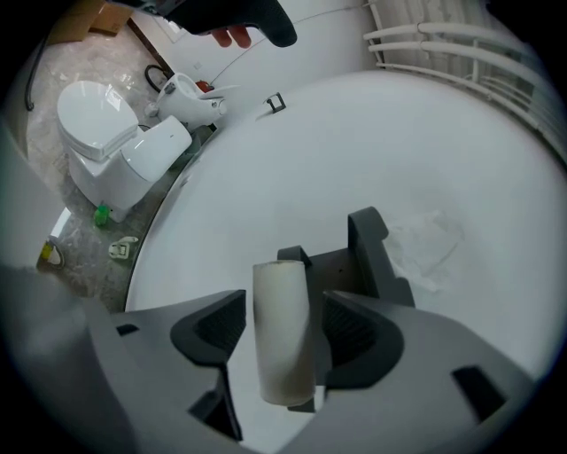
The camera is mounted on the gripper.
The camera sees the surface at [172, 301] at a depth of 24.8cm.
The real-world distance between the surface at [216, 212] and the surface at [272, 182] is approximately 17.8cm.
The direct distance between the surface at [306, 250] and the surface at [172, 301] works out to 35.7cm.
